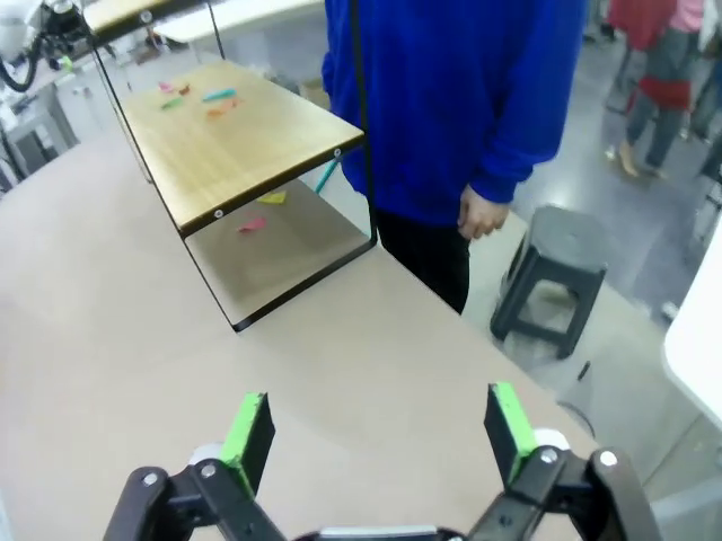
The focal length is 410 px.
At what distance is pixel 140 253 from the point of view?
54.5 centimetres

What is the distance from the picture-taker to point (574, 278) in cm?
104.8

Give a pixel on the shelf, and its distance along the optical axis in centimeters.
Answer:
(243, 140), 40.6 centimeters

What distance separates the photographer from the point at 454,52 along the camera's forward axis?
48.3cm

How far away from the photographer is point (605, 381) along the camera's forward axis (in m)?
1.182

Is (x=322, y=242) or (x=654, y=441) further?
(x=654, y=441)

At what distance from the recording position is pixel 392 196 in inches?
29.82

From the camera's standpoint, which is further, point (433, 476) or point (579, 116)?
point (579, 116)

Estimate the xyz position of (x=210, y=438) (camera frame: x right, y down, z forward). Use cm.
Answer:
(-15.1, 15.9, 36.8)

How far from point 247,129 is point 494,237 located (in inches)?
54.40

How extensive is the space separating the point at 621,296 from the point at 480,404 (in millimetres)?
1353

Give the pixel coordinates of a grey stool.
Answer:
(553, 283)

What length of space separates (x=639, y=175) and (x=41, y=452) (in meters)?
2.556

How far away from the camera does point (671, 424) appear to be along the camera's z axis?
1.043m

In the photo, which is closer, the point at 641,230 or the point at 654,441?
the point at 654,441

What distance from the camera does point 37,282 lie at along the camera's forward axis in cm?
53.1

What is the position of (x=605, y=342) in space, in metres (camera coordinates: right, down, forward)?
(0.880, 0.222, 1.274)

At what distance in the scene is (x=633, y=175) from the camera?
1809mm

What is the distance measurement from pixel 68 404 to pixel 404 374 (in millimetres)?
409
